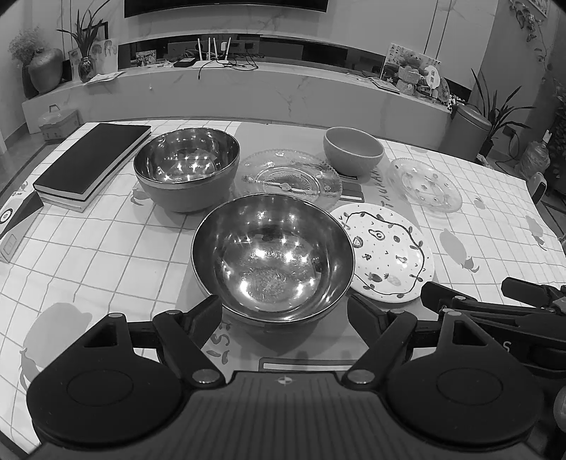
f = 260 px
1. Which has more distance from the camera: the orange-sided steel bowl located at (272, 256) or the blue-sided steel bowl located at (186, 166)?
I think the blue-sided steel bowl.
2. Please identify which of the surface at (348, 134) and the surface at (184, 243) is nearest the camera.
That would be the surface at (184, 243).
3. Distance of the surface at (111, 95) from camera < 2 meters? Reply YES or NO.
YES
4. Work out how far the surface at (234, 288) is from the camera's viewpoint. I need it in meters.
0.222 meters or so.
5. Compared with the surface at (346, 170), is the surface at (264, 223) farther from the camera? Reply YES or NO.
NO
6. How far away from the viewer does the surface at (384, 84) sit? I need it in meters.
1.341 meters, roughly.
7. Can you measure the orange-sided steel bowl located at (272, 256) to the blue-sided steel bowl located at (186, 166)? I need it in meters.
Around 0.171 meters, point to point.
